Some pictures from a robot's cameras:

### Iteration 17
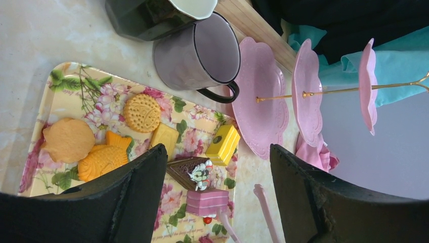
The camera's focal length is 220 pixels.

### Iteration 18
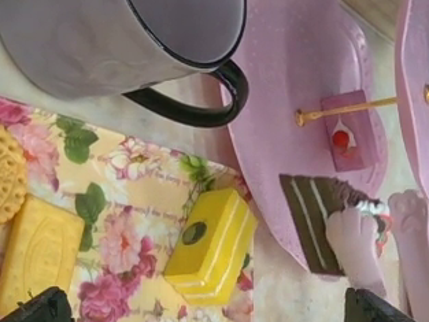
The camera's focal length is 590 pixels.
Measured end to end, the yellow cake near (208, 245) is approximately 0.073 metres.
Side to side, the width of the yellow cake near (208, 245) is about 0.040 metres.
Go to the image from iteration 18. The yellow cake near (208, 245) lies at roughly 0.339 metres from the camera.
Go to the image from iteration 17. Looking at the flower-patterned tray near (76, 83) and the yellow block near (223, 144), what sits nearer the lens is the flower-patterned tray.
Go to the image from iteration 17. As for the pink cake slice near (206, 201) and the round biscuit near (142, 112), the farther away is the pink cake slice.
